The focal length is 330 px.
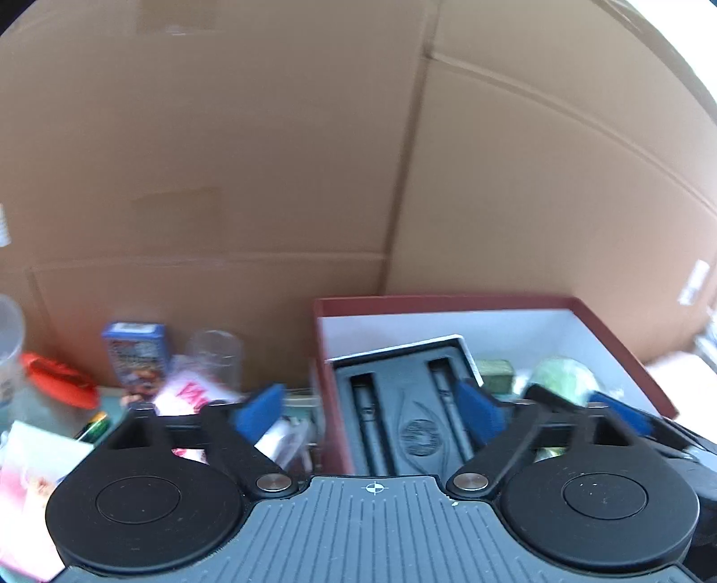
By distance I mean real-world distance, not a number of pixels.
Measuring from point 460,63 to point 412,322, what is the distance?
0.696 feet

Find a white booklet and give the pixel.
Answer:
(31, 484)

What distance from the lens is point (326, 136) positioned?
0.664 feet

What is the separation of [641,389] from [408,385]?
233 mm

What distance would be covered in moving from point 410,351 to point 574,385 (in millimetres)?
157

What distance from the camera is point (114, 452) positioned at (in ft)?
0.189

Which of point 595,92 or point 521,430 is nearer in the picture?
point 521,430

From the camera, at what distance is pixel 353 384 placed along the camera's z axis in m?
0.217

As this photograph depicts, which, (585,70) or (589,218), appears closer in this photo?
(585,70)

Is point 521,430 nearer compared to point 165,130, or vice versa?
point 521,430

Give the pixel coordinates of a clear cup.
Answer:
(214, 359)

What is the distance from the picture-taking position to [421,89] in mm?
194

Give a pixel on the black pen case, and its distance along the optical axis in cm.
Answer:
(402, 404), 20.6 cm

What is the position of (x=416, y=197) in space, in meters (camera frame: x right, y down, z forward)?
(0.034, -0.079, 0.241)

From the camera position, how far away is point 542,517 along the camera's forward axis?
0.045m

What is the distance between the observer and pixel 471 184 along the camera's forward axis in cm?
24.2

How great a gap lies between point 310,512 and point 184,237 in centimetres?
22.5

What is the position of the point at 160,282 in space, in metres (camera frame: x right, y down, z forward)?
(-0.169, -0.017, 0.229)

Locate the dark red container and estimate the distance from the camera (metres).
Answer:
[448, 303], 0.285 metres

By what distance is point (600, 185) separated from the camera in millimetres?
257

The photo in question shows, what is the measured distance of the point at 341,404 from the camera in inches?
8.14

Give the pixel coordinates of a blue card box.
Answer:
(135, 354)

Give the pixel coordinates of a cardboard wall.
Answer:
(359,156)
